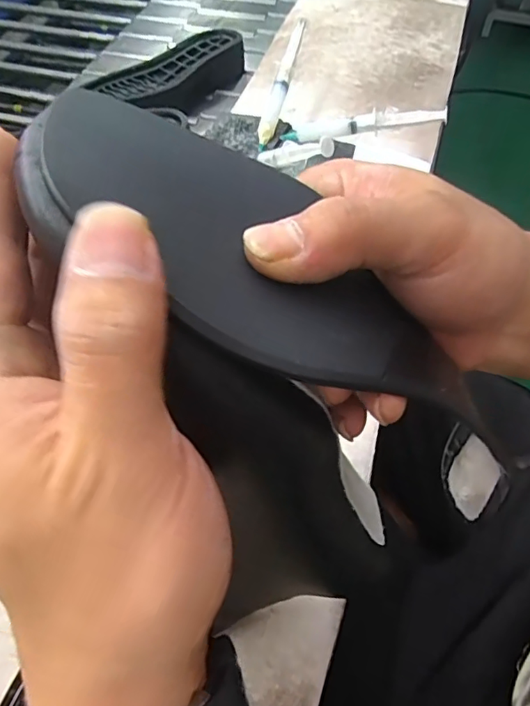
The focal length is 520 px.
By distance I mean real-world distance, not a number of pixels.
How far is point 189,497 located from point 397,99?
2.171 feet

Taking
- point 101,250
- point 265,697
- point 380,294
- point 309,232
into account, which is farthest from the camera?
point 265,697

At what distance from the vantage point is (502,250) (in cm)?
17.3

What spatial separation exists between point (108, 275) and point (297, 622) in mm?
282

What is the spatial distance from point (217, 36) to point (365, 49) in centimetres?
23.4

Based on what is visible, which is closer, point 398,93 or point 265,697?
point 265,697

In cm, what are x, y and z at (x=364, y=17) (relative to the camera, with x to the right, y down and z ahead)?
(14.7, -49.0, 77.2)

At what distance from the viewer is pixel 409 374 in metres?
0.16

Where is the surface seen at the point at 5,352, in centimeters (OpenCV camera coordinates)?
(-6.5, 0.0, 13.2)

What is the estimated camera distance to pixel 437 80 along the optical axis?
68.0 cm

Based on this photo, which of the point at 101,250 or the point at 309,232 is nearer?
the point at 101,250

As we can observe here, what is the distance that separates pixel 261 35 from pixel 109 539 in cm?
97.6

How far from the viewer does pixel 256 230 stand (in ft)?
0.53

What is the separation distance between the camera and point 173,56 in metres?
0.78

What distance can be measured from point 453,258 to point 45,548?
0.469 ft

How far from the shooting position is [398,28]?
755mm

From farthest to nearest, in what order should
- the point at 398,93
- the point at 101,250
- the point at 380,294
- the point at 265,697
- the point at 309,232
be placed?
the point at 398,93 > the point at 265,697 > the point at 380,294 > the point at 309,232 > the point at 101,250

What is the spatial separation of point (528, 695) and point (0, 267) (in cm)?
42.6

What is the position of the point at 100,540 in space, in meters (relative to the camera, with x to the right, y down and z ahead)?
(-0.036, 0.041, 0.113)

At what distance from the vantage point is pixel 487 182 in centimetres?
174.3

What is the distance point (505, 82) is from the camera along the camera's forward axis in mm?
2076

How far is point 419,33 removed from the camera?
2.455 feet
